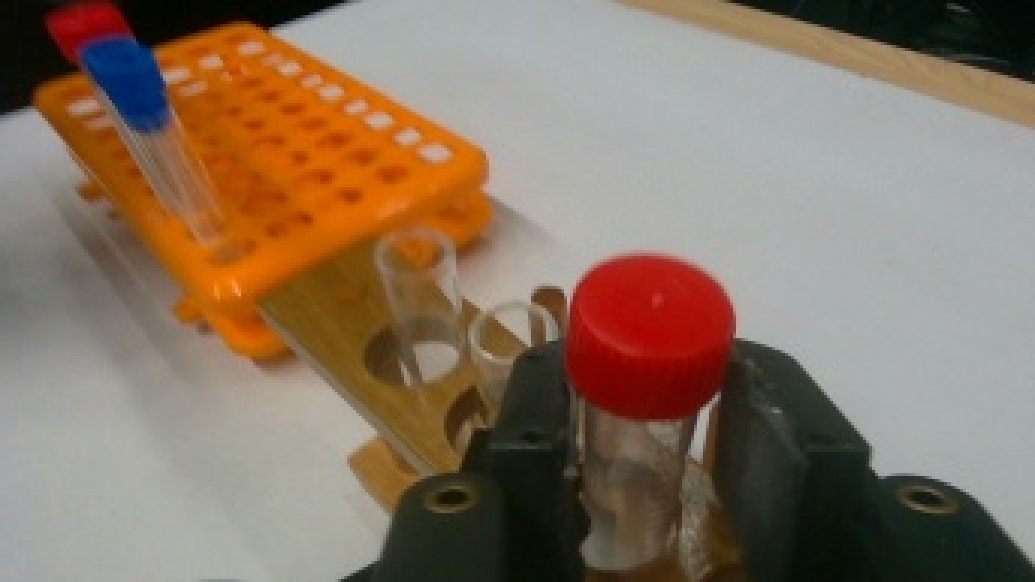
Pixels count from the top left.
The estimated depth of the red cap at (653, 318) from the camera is 7.0 cm.
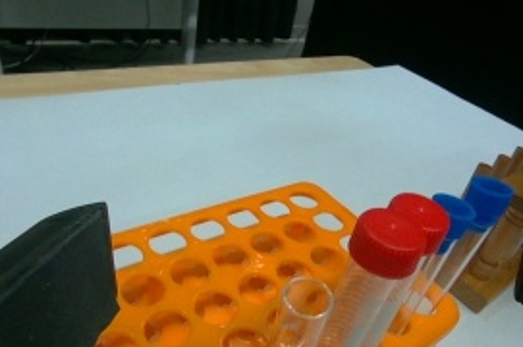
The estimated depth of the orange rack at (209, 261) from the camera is 19.9 cm.
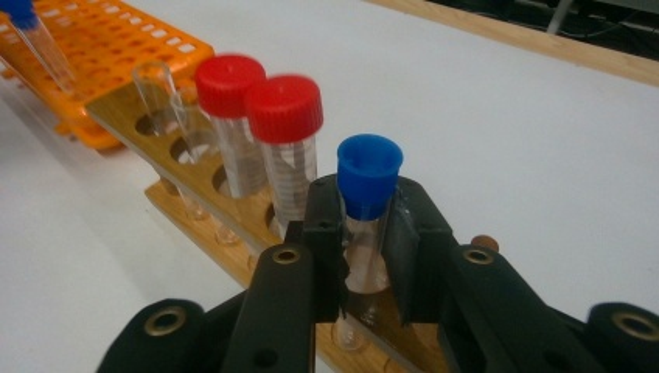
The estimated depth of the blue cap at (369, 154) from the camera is 7.7 cm.
